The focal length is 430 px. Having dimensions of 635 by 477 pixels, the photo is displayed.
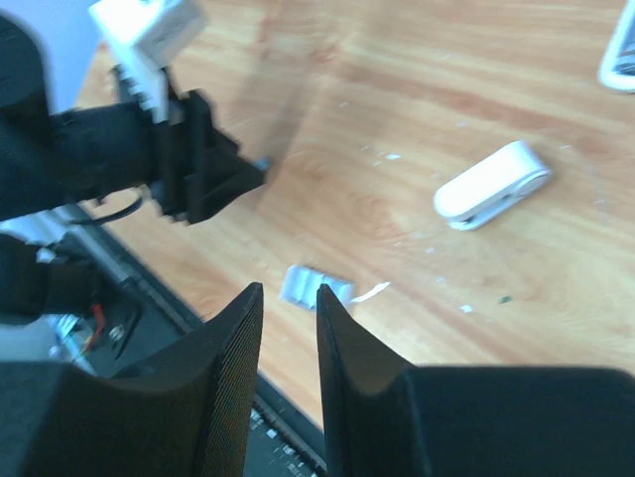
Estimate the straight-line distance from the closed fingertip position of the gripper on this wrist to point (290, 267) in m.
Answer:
0.22

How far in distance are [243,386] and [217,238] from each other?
0.33m

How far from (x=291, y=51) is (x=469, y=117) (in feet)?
0.63

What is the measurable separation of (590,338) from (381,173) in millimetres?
176

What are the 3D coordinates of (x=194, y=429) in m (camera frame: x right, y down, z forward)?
(-0.018, 0.027, 0.061)

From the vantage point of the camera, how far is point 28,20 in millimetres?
592

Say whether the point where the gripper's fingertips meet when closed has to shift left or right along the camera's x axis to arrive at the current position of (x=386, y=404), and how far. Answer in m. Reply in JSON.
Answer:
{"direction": "right", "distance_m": 0.017}

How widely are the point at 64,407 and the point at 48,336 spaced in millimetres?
640

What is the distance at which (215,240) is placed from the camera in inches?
16.59

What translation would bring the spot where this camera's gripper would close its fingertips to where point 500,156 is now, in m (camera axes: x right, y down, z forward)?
(0.120, -0.068, 0.110)

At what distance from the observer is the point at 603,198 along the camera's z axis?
0.26 m

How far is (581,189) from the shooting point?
0.859ft

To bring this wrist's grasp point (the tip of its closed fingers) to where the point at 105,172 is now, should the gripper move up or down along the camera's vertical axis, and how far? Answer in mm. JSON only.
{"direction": "up", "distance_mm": 60}

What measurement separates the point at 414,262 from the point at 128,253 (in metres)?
0.35

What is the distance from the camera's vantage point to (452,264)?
11.67 inches

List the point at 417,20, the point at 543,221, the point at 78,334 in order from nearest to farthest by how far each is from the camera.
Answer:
1. the point at 543,221
2. the point at 417,20
3. the point at 78,334

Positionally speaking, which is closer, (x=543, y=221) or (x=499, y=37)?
(x=543, y=221)

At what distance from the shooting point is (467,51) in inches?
12.33

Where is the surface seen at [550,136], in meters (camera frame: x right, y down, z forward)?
(0.149, -0.065, 0.276)

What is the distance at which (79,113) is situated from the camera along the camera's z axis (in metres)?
0.26

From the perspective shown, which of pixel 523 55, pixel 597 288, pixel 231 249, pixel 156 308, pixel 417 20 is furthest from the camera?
pixel 156 308

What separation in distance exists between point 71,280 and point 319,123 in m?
0.33

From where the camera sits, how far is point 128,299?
0.47 metres

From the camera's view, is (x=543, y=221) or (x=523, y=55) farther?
(x=523, y=55)

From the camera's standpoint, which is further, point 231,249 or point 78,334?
point 78,334

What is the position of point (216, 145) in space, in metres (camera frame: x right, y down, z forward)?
(-0.072, -0.066, 0.300)

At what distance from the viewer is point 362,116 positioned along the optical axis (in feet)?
1.16
